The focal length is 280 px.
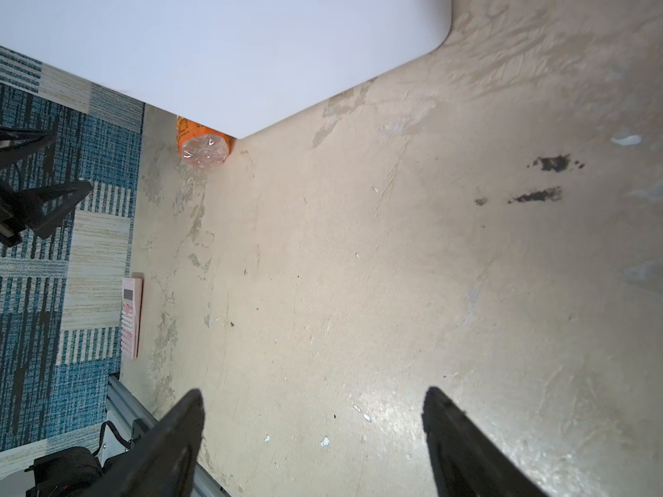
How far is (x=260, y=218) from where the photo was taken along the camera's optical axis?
32.5cm

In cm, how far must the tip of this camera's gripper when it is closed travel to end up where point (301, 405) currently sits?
19.1

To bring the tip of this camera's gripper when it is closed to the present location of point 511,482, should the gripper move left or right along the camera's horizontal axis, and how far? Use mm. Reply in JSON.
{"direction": "right", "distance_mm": 45}

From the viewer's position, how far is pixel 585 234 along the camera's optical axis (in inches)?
6.11

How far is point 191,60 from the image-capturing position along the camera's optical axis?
211 mm

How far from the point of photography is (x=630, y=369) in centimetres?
14.2

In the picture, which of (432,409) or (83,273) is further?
(83,273)

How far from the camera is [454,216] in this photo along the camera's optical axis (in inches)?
7.68

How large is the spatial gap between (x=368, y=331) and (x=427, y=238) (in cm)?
8.2

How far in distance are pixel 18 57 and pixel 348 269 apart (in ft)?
2.632

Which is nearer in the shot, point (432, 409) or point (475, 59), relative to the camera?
point (432, 409)

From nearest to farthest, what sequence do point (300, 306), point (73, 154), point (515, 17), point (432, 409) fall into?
point (432, 409), point (515, 17), point (300, 306), point (73, 154)

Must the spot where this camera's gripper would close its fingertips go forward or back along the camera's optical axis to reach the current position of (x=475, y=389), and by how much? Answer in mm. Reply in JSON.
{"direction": "forward", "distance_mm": 85}

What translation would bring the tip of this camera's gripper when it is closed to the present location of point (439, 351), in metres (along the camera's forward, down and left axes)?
(0.099, 0.015, -0.079)

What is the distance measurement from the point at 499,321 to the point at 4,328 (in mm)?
823

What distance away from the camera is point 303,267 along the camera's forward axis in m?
0.276

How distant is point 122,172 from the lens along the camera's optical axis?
26.03 inches

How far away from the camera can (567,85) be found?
165 millimetres

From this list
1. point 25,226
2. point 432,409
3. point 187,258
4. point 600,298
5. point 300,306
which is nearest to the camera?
point 432,409

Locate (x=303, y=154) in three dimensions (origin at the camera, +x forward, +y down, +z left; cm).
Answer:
(28.8, -9.1, 3.0)

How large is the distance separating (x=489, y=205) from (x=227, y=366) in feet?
1.056

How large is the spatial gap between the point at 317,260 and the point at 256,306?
10.2 cm

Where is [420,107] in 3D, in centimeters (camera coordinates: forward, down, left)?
(21.5, -10.0, -6.6)

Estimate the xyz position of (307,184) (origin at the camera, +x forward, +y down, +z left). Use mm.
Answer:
(281, -60, 26)

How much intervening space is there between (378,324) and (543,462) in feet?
0.367

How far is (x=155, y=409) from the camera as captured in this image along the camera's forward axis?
18.30 inches

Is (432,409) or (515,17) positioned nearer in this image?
(432,409)
